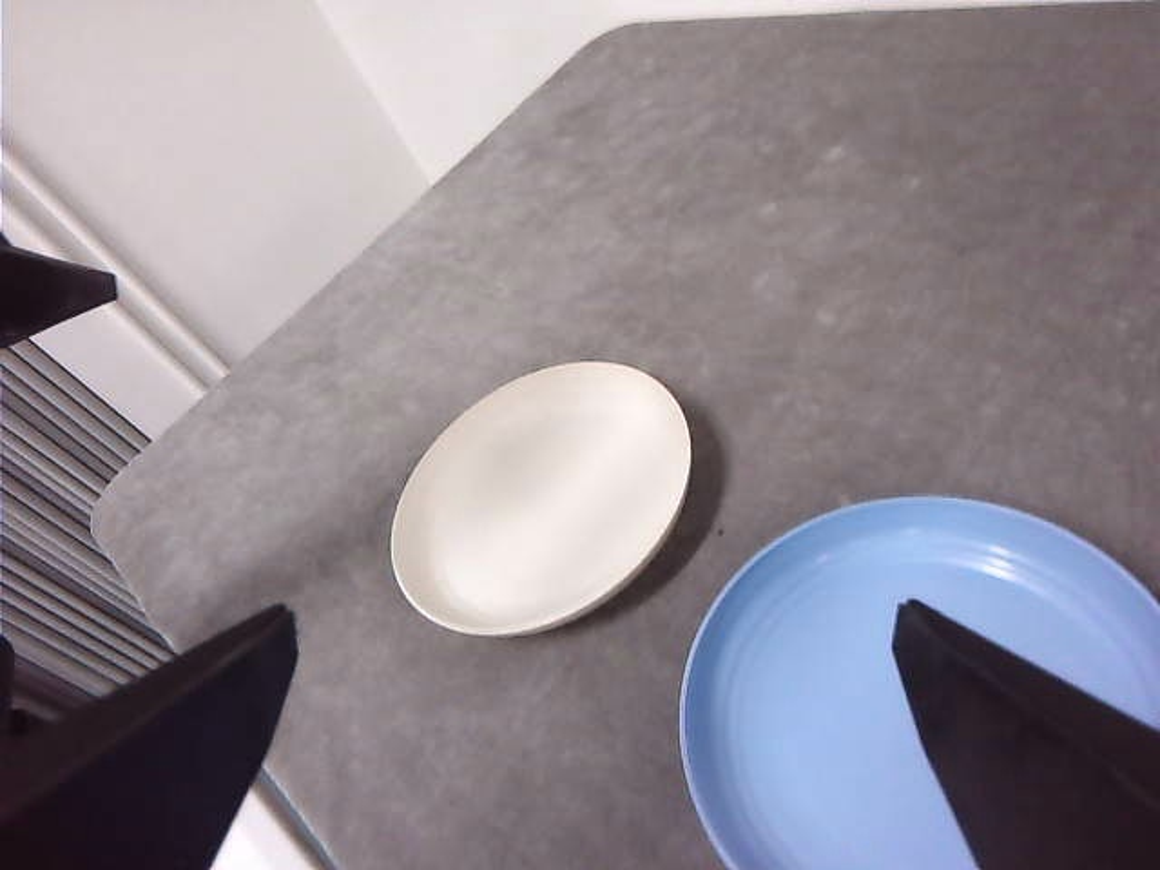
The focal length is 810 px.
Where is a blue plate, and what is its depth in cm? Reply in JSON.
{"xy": [818, 689], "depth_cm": 36.7}
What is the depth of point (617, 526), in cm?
47.2
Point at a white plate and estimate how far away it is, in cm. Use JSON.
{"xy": [546, 495], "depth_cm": 50.7}
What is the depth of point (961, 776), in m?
0.104
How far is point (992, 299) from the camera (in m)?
0.475
